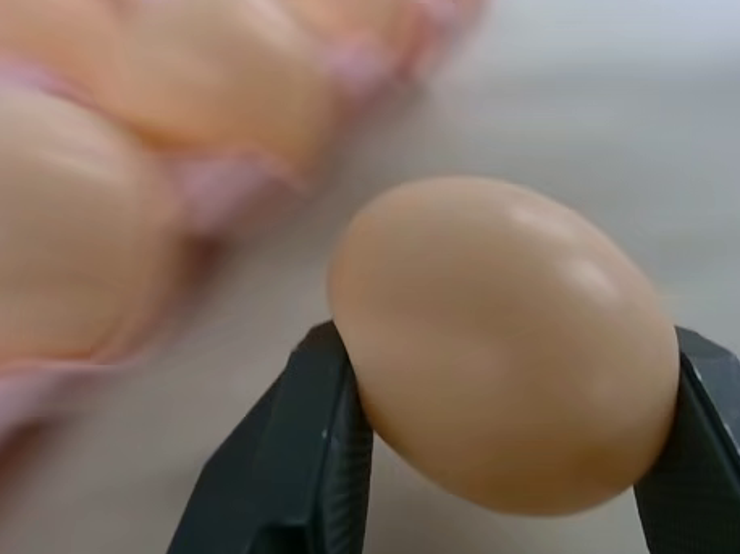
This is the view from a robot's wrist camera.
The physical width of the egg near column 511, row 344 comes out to 0.048 meters.
